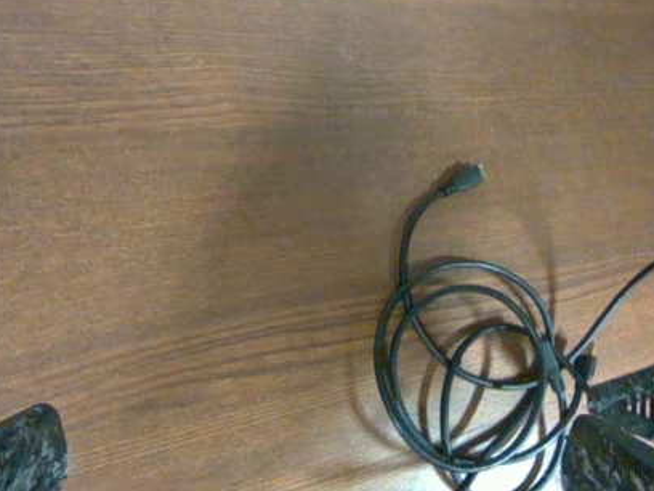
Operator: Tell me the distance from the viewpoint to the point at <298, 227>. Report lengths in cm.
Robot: 34.8 centimetres
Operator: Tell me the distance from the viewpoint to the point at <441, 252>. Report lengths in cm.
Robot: 38.7 centimetres
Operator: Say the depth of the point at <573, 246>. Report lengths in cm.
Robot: 44.0 centimetres
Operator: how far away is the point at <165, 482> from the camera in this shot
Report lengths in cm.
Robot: 27.9 centimetres
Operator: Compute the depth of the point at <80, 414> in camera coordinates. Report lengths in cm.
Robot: 27.2 centimetres
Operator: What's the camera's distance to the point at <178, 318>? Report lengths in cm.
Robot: 30.4 centimetres
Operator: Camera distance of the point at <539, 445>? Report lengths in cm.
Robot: 37.2 centimetres
